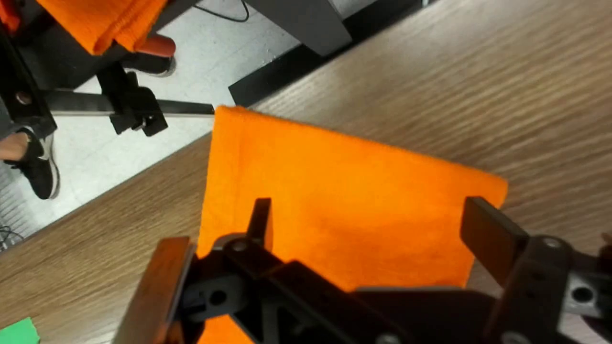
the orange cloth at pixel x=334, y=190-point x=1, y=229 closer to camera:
The orange cloth at pixel x=334, y=190.
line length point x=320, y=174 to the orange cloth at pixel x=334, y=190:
13 millimetres.
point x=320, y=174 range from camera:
199 millimetres.
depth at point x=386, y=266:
200 millimetres.
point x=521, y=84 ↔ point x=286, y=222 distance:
145 millimetres.
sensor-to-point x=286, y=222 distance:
208 millimetres.
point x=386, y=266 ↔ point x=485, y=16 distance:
142 millimetres.
